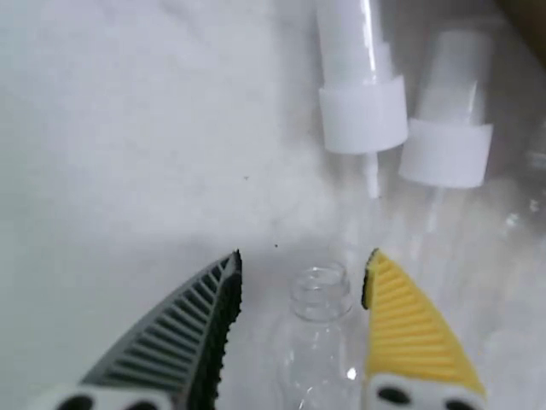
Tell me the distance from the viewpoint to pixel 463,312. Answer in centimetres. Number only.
16.4
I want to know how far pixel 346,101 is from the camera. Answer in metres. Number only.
0.116
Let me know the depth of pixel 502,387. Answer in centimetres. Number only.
17.8
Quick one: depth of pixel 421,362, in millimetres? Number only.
85
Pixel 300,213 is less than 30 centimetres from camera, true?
Yes.
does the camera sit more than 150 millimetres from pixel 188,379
No.
